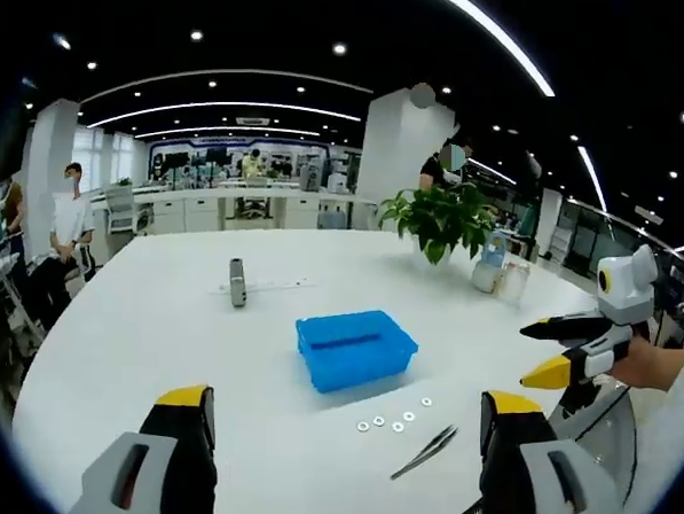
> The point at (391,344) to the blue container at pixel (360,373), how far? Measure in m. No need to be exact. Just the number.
0.1
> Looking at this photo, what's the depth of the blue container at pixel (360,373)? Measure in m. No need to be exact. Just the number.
0.3
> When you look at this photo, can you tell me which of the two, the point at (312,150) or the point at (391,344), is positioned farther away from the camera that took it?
point at (312,150)
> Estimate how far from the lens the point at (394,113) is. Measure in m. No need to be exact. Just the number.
2.8
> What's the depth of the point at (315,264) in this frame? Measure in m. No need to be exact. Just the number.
0.8
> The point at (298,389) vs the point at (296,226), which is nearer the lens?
point at (298,389)
